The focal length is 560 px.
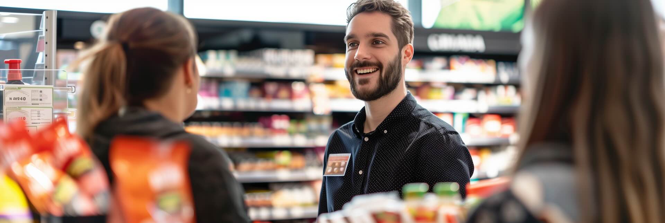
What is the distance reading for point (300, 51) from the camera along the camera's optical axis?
5.37 metres

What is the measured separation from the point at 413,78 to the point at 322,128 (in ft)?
3.88

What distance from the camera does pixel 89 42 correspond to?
472 centimetres

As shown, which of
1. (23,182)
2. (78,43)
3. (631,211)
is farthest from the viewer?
(78,43)

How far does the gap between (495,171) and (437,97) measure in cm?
109

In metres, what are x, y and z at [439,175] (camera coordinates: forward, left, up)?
(2.04, -0.39, -0.23)

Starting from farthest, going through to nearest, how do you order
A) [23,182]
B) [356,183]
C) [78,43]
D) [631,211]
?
[78,43] → [356,183] → [23,182] → [631,211]

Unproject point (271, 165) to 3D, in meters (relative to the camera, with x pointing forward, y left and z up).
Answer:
(5.20, 0.56, -0.50)

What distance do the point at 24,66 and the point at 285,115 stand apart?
3009 millimetres

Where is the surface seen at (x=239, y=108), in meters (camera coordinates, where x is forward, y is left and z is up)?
(5.14, 0.85, 0.03)

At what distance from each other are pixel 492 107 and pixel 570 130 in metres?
5.67

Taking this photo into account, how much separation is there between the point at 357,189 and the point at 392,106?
0.37 metres

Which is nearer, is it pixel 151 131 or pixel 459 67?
pixel 151 131

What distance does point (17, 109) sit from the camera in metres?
2.16

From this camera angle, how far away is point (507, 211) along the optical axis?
0.85 m

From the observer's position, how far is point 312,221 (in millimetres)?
5574

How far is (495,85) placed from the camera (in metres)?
6.68

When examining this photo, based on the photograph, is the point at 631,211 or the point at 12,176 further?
the point at 12,176

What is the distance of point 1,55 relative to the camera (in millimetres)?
2547

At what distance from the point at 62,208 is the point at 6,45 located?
185 cm

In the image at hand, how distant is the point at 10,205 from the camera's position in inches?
40.4

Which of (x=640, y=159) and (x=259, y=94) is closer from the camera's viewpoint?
(x=640, y=159)

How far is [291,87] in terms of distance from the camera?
5414 millimetres
